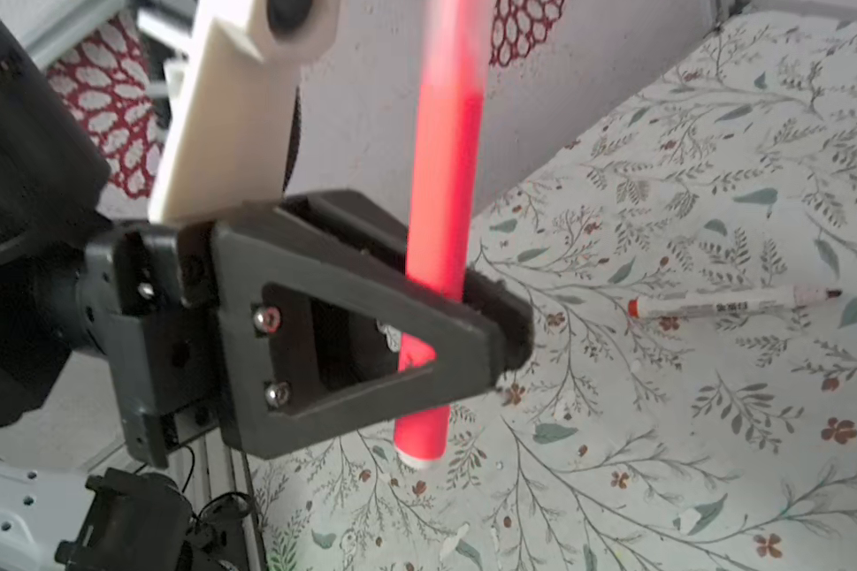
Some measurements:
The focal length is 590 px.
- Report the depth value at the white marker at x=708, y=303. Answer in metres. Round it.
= 0.43
